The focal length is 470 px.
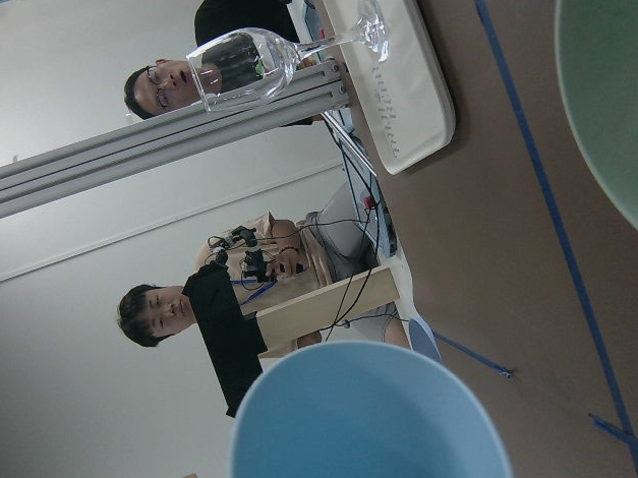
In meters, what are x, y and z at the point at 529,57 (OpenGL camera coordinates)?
(0.127, 0.110, -0.285)

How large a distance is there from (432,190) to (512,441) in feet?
1.002

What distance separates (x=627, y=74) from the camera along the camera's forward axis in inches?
6.88

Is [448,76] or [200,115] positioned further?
[200,115]

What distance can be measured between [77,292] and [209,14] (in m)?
1.695

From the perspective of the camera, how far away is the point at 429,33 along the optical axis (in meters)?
0.392

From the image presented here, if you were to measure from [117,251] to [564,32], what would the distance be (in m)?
2.661

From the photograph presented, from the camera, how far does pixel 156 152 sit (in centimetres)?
65.9

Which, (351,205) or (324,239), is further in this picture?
(324,239)

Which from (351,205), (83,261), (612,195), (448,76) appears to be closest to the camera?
(612,195)

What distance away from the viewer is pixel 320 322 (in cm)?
130.2

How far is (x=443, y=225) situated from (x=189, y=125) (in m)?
0.374

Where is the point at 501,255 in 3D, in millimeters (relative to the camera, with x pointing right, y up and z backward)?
(158, -15, -411)

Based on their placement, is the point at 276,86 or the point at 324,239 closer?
the point at 276,86

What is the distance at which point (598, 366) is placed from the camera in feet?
1.076

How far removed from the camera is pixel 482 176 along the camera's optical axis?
39.3cm

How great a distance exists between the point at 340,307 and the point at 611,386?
0.989 m

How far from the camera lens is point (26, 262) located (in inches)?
99.35

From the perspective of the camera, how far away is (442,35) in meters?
0.375

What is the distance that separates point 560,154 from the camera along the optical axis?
0.290 meters

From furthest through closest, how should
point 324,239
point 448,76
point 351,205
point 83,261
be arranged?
1. point 83,261
2. point 324,239
3. point 351,205
4. point 448,76

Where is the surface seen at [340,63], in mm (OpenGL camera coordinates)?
(30, 245, -663)

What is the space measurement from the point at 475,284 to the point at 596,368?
0.166 m
